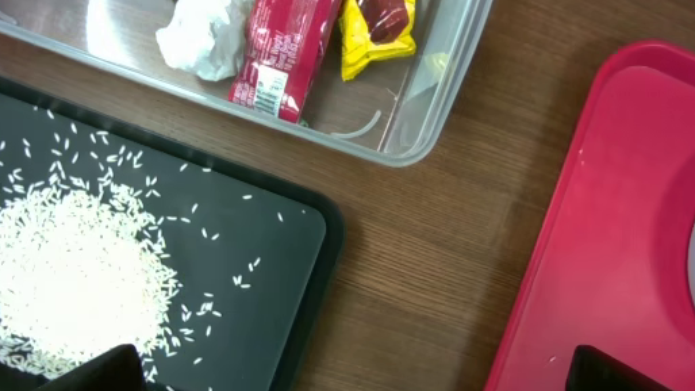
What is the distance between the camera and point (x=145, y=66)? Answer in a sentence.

The depth at point (x=145, y=66) is 295 mm.

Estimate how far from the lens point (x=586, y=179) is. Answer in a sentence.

As far as I can tell, point (x=586, y=179) is 317 mm from the camera.

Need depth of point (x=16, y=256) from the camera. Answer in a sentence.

Along the camera's viewing axis, point (x=16, y=256) is 283 mm out.

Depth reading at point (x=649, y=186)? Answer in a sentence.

The distance between the lens and point (x=649, y=186) is 321 mm.

